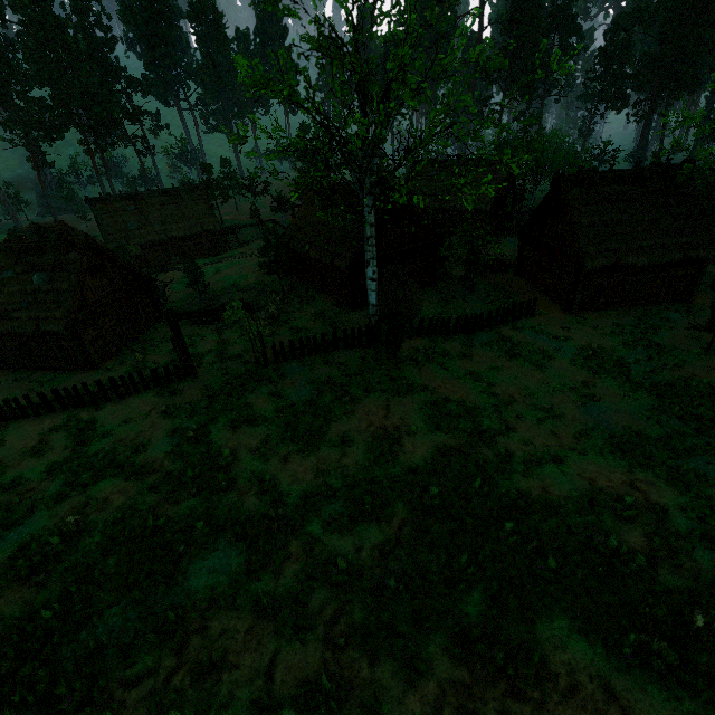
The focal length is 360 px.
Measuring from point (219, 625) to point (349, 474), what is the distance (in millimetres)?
5367

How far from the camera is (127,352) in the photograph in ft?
84.9

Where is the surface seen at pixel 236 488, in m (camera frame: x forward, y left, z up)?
(12.02, 4.07, -4.41)

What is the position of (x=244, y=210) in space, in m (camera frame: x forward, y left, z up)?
(66.19, 20.99, 27.20)

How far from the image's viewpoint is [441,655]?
7.48m

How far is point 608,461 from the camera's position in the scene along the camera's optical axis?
40.5 feet

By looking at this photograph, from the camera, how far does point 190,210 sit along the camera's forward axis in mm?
43375

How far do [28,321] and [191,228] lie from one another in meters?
23.5

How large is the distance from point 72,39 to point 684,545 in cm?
7983

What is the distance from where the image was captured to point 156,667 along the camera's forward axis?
7.56m

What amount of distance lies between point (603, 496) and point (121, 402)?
66.9 feet

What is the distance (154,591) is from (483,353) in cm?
1767

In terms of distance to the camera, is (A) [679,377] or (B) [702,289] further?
(B) [702,289]

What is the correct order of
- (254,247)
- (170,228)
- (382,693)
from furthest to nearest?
(254,247) > (170,228) > (382,693)

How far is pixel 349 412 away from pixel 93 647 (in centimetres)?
984

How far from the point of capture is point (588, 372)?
17922mm

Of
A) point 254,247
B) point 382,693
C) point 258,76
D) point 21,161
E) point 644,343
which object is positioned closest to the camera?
point 382,693

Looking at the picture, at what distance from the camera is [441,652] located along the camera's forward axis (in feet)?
24.7

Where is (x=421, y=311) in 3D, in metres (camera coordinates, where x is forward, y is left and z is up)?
(24.45, -4.39, 3.17)

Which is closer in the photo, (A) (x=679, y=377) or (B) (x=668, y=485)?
(B) (x=668, y=485)

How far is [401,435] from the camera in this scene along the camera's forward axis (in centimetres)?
1380

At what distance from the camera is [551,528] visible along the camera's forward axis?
982cm

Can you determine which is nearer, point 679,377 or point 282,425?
point 282,425
